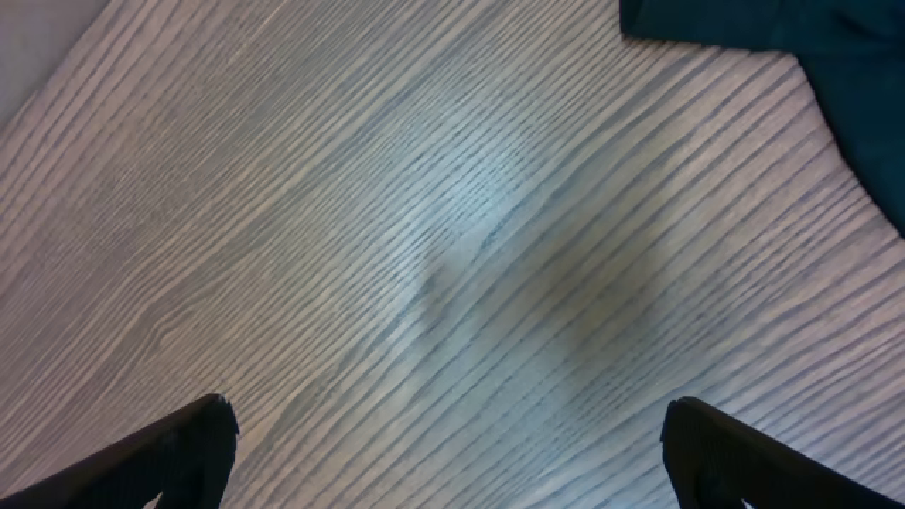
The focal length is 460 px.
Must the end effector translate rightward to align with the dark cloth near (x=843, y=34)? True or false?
true

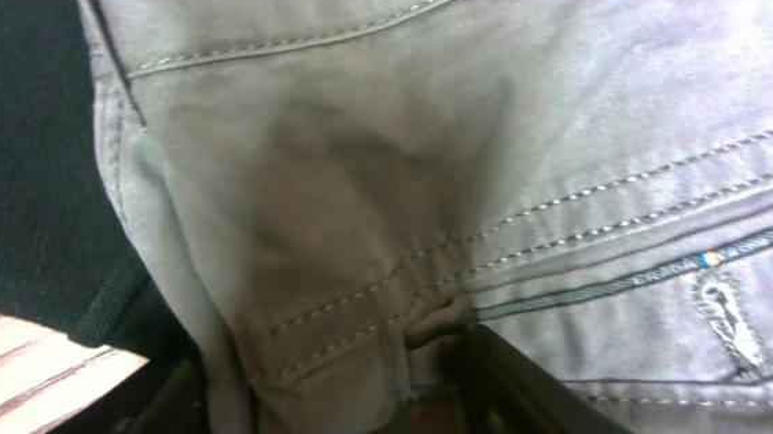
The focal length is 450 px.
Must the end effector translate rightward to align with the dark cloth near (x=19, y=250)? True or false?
false

